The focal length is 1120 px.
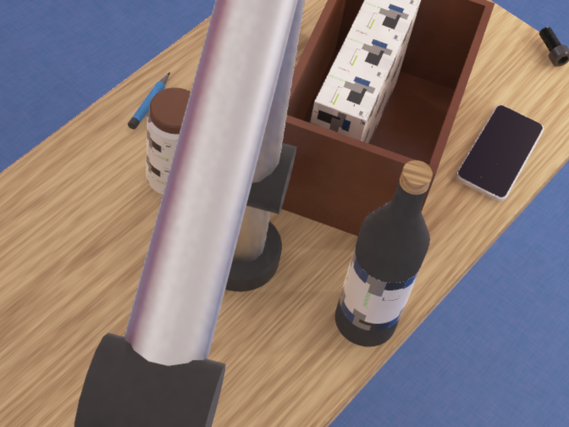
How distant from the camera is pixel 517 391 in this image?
2031 millimetres

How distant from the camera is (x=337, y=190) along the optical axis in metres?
1.367

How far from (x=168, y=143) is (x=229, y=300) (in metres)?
0.201

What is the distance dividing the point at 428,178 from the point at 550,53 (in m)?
0.598

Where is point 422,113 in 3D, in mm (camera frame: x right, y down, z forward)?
(190, -139, 1551)

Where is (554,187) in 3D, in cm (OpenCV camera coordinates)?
(55.5, -5.3, 230.6)

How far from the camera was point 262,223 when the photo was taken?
1288 millimetres

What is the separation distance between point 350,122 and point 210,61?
530 mm

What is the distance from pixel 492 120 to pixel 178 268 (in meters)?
0.875

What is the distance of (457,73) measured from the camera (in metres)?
1.555

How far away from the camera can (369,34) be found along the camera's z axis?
1.395 metres

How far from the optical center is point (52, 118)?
226.1 centimetres

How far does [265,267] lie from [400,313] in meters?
0.171

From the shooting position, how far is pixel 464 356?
2060mm

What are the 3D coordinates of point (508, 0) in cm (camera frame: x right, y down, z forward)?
(52.0, -49.4, 260.1)

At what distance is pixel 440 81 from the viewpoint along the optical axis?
62.16 inches

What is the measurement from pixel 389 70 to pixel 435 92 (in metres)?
0.220

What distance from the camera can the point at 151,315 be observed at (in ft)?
2.507
